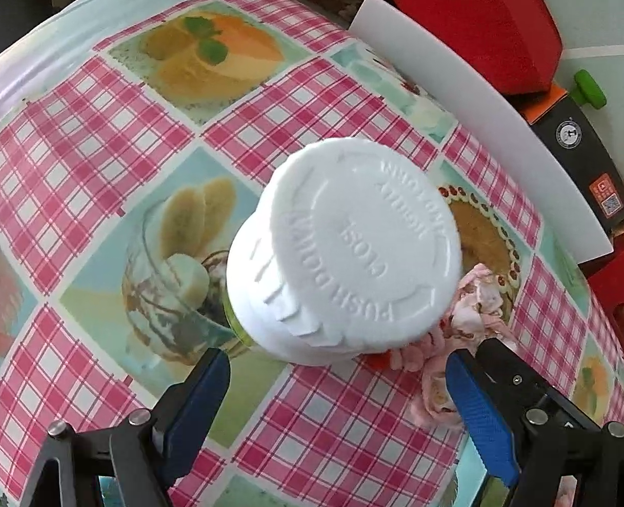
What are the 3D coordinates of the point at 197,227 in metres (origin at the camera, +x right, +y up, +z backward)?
(-0.058, 0.014, -0.152)

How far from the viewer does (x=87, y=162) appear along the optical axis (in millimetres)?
139

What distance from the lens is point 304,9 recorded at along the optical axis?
0.757 feet

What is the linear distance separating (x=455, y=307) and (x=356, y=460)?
0.101 m

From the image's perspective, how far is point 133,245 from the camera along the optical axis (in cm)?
13.9

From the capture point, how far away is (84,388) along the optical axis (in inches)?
4.36

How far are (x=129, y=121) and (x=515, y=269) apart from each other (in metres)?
0.290

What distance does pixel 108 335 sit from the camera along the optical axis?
12.3 centimetres

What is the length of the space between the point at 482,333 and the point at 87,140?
25.3cm

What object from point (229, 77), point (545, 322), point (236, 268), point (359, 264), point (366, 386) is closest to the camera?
point (359, 264)

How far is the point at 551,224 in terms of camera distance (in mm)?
282

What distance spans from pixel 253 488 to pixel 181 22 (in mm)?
314

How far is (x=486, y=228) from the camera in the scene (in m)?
0.211

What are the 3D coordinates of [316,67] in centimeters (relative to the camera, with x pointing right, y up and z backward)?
(0.1, 14.0, -20.7)

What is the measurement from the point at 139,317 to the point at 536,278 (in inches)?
11.19

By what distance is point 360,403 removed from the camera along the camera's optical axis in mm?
150

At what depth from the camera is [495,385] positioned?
0.080 meters

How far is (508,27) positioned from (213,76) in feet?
0.843

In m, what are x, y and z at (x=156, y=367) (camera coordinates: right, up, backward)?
(-0.073, -0.052, -0.127)

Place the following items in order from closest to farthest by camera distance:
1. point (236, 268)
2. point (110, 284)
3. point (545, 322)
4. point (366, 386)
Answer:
point (236, 268) < point (110, 284) < point (366, 386) < point (545, 322)

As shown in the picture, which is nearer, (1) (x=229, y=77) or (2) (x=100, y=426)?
(2) (x=100, y=426)

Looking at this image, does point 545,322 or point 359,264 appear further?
point 545,322

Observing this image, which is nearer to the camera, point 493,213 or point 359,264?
point 359,264
